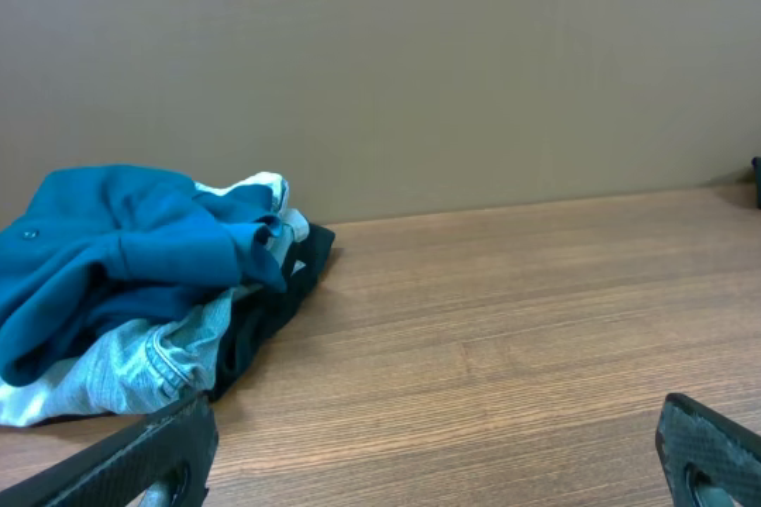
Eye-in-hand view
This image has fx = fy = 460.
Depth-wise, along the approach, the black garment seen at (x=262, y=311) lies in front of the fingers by twenty-six centimetres.
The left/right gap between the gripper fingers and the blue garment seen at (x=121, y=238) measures twenty-one centimetres left.
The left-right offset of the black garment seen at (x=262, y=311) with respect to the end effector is fifteen centimetres left.
